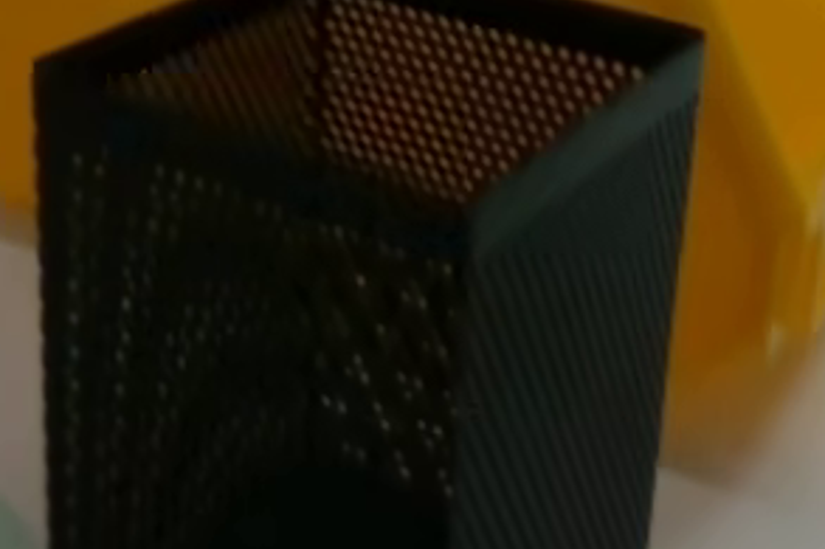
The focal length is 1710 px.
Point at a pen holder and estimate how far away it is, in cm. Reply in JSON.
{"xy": [364, 195], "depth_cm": 20.8}
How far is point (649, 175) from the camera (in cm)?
24.7
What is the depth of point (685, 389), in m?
0.336
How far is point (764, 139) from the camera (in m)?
0.304
